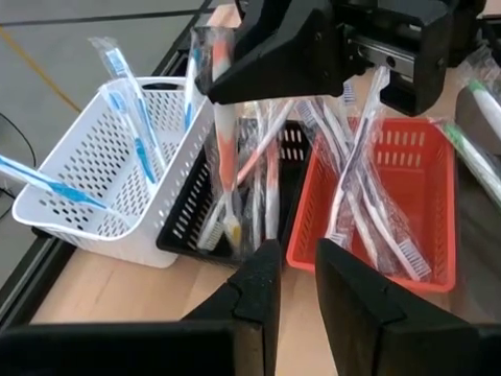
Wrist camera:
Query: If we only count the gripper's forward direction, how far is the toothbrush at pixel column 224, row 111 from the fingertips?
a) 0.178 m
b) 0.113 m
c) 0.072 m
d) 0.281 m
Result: b
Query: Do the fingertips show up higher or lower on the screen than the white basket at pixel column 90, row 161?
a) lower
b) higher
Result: a
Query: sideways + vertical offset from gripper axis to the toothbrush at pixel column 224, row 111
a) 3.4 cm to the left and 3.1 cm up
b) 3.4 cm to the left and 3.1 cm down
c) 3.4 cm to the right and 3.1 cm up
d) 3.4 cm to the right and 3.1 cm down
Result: a
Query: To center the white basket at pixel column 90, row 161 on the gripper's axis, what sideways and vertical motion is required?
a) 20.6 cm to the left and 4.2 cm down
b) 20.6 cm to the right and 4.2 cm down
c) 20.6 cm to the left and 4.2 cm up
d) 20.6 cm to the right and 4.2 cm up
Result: a
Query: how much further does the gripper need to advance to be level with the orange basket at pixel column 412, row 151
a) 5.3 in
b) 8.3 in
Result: b
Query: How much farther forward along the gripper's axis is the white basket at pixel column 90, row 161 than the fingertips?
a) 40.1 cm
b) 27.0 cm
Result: b
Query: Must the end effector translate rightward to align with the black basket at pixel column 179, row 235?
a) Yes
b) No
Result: b
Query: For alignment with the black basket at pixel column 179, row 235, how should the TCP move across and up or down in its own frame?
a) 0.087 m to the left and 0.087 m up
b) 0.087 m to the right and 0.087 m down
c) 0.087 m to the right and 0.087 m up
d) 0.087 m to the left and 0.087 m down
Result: d
